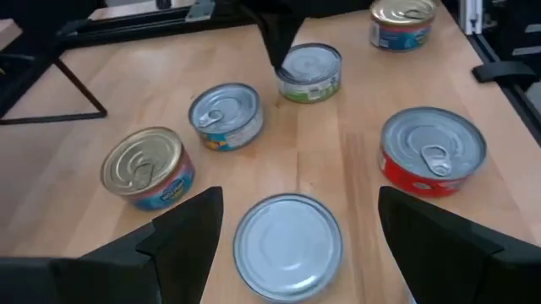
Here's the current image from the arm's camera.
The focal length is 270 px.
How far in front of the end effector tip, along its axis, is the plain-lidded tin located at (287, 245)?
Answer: 78 mm forward.
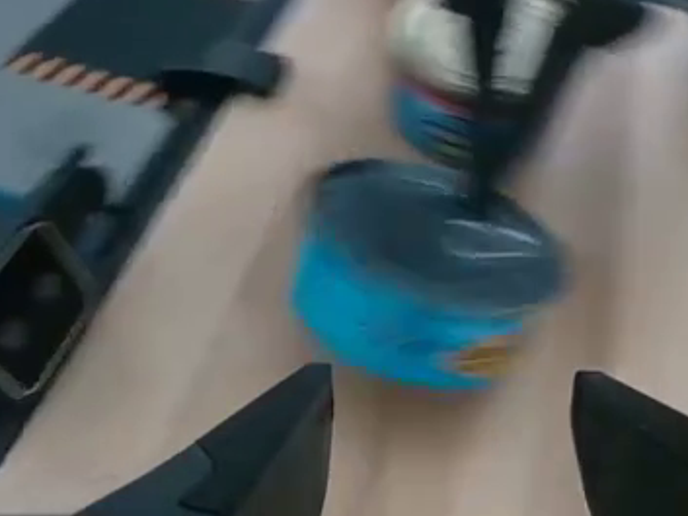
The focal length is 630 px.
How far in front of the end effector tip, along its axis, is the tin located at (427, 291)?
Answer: 73 mm forward.
